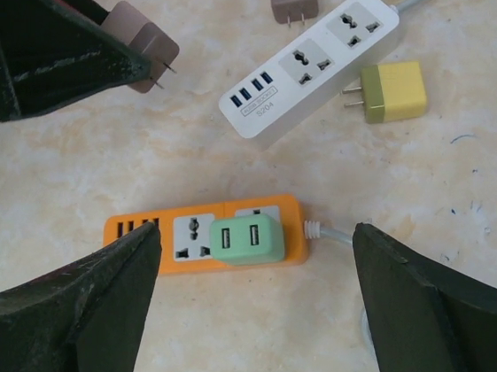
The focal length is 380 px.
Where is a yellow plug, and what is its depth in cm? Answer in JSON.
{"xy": [392, 89], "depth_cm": 28.8}
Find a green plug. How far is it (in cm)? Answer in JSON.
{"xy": [246, 240], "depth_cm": 23.0}
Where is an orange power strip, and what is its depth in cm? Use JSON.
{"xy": [184, 222], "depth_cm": 29.2}
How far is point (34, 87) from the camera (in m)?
0.20
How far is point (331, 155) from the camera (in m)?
0.31
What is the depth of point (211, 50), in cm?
37.1
